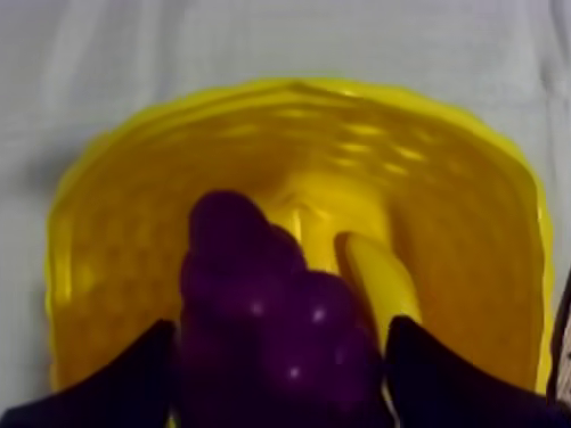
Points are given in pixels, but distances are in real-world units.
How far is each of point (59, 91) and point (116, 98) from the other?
5.2cm

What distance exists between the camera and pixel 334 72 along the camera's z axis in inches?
10.61

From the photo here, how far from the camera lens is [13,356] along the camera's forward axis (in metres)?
0.279

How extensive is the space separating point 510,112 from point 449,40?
0.205ft

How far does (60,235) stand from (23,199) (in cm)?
14.7

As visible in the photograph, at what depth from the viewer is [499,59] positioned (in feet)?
0.862

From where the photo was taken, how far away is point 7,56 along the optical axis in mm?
294

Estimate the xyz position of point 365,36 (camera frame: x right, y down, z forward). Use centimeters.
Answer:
(5.3, -11.6, 27.0)

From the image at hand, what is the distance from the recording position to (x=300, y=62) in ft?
0.893

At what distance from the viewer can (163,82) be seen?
280 millimetres

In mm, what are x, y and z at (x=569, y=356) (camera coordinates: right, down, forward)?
(189, 94, 238)

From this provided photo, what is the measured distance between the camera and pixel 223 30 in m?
0.279

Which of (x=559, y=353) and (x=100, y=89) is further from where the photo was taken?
(x=100, y=89)

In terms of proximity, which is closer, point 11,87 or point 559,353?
point 559,353

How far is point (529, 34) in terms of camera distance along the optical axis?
261mm

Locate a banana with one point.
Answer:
(380, 279)

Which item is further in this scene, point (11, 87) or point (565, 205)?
point (11, 87)

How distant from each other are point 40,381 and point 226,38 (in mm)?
285
